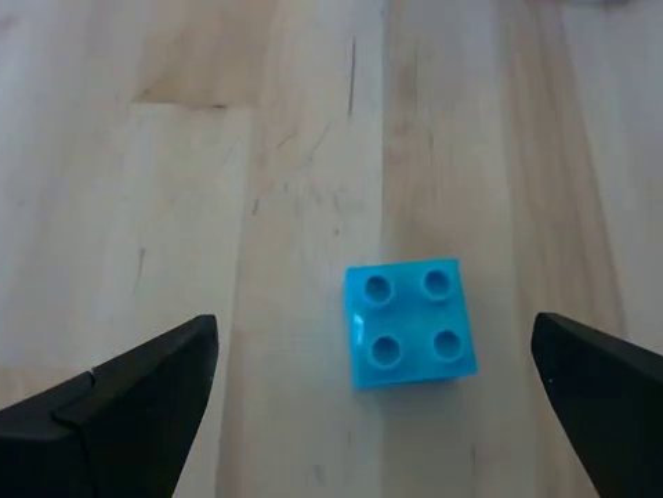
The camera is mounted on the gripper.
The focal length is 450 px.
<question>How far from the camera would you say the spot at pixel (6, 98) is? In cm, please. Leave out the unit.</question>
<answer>16.0</answer>
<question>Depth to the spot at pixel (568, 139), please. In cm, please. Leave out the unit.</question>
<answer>16.1</answer>
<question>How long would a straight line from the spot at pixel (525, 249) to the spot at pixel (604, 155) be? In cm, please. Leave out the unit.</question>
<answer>5.0</answer>
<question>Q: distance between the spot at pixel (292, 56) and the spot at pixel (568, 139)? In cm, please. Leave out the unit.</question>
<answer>10.7</answer>
